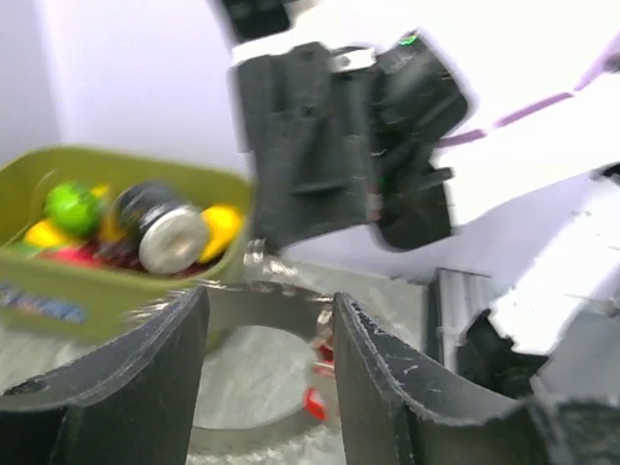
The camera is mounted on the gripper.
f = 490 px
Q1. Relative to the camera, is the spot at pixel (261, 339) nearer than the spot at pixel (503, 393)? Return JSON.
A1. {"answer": false}

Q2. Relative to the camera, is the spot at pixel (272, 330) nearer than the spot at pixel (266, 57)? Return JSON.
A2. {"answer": false}

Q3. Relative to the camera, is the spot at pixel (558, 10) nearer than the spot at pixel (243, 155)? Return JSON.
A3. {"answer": true}

